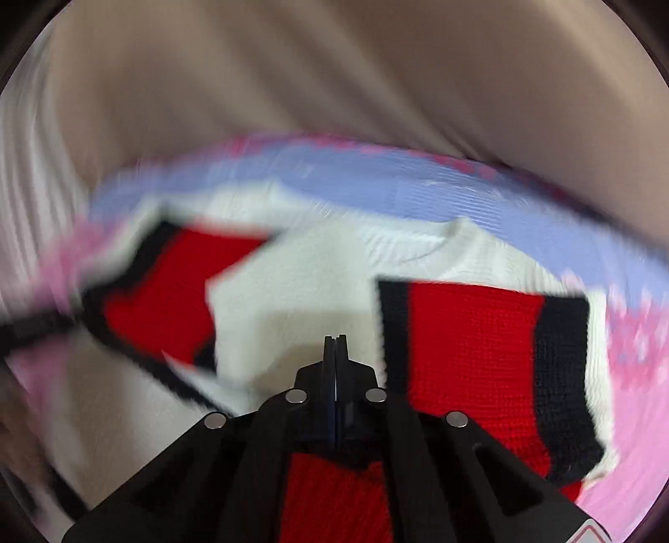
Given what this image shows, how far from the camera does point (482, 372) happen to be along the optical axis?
0.446ft

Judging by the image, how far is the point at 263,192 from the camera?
0.27 metres

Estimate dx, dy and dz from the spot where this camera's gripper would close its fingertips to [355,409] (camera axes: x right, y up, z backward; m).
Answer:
(0.006, -0.005, 0.051)

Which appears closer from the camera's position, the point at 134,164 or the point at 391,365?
the point at 391,365

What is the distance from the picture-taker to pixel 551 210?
25.9 centimetres

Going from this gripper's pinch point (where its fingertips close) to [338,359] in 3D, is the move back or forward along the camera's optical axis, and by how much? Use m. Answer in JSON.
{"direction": "back", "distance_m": 0.024}

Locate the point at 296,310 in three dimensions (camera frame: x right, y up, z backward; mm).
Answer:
(-27, -19, -177)

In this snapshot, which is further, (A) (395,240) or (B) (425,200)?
(B) (425,200)

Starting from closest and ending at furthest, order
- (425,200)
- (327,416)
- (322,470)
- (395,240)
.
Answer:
1. (327,416)
2. (322,470)
3. (395,240)
4. (425,200)

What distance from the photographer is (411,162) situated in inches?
13.36

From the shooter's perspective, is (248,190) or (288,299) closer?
(288,299)

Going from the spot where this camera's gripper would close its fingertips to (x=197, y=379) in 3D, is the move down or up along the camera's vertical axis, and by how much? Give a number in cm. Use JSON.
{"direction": "down", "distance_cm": 3.1}

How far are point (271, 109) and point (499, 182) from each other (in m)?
0.37

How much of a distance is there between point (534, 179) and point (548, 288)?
25.5 cm

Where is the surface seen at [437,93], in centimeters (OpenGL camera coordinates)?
(12.8, 23.7, -24.3)

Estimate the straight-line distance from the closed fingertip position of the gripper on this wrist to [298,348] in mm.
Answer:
40

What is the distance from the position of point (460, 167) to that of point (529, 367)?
0.31m

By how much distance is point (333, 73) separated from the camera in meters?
0.26

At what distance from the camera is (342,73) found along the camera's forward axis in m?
0.25

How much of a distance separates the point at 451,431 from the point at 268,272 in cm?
17.1

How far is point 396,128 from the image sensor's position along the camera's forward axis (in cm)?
32.3

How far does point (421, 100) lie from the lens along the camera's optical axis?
266 mm

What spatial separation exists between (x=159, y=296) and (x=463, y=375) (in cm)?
24.8

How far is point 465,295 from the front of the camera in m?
0.17

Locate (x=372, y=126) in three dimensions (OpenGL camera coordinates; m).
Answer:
(0.056, 0.232, -0.333)

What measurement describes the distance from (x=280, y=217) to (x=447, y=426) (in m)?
0.23

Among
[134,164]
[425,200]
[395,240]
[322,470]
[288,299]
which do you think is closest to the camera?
[322,470]
